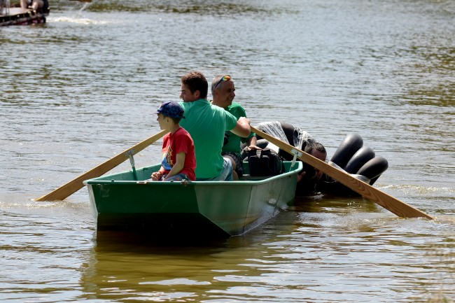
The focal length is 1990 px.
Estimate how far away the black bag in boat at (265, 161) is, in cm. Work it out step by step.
Opposite edges: (248, 162), (282, 162)
Real size ≈ 35.2 cm
Size in the image = 282 - 248 = 34 px
Depth = focal length × real size / size in the image = 1990 × 35.2 / 34 = 2060.2 cm
